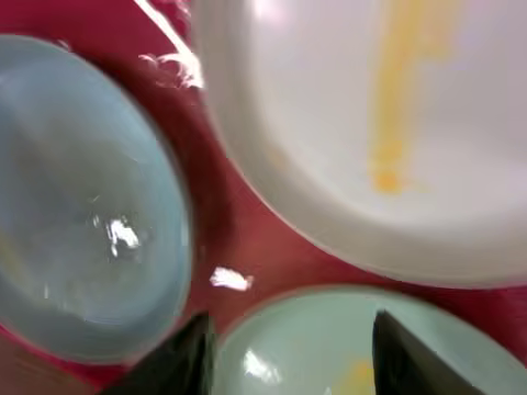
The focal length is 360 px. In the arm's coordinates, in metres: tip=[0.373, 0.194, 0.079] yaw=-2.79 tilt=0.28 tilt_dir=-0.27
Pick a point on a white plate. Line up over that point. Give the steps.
White plate: pixel (522, 212)
Spot straight below the gripper: (332, 225)
Error right in the image ≈ 0.081 m
Error up in the image ≈ 0.013 m
Image right, in the arm's axes = (cos(yaw), sin(yaw)) = (cos(-2.79), sin(-2.79)) = (-0.939, -0.344)
Image up, in the arm's axes = (-sin(yaw), cos(yaw)) = (0.344, -0.939)
Move = error right · image right + error up · image up = 0.081 · (-0.939, -0.344) + 0.013 · (0.344, -0.939) = (-0.072, -0.040) m
Goal = tip + move = (0.373, 0.194) + (-0.072, -0.040) = (0.301, 0.154) m
Distance to move = √((-0.072)² + (-0.040)²) = 0.082 m
Lined up already (within 0.02 m)? 0.082 ≥ 0.02, so no
